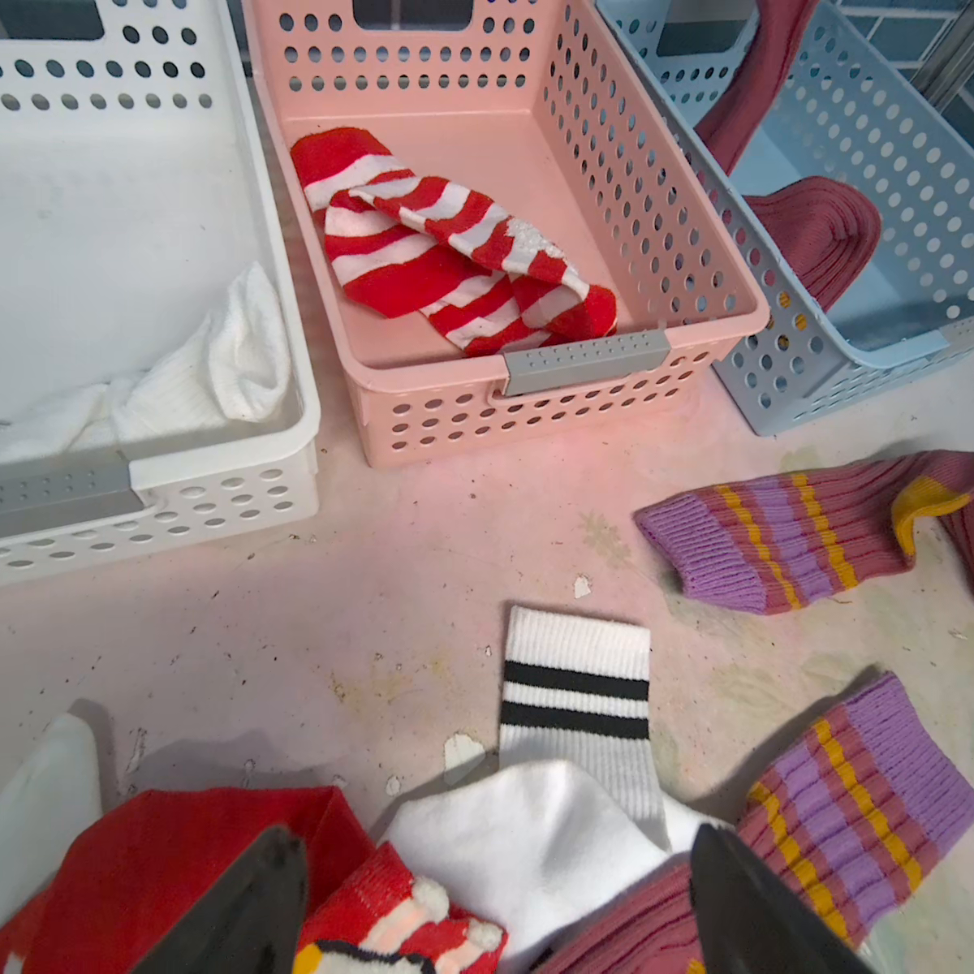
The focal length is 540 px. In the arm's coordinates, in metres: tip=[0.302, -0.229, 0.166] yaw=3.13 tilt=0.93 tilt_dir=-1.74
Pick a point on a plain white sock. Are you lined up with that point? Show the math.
Plain white sock: at (75, 420)
Spot straight below the gripper: (426, 812)
Offset right in the picture ≈ -0.165 m
Offset up in the picture ≈ 0.148 m
Picture right, in the arm's axes = (cos(yaw), sin(yaw)) = (cos(3.13), sin(3.13)) = (-1.000, 0.012)
Picture up, in the arm's axes = (-sin(yaw), cos(yaw)) = (-0.012, -1.000)
Move = offset right × picture right + offset up × picture up = -0.165 × (-1.000, 0.012) + 0.148 × (-0.012, -1.000) = (0.163, -0.150) m
New position = tip + move = (0.302, -0.229) + (0.163, -0.150) = (0.465, -0.379) m
Length of the move = √(0.163² + (-0.150)²) = 0.222 m
Lined up (within 0.02 m)? 0.222 ≥ 0.02, so no
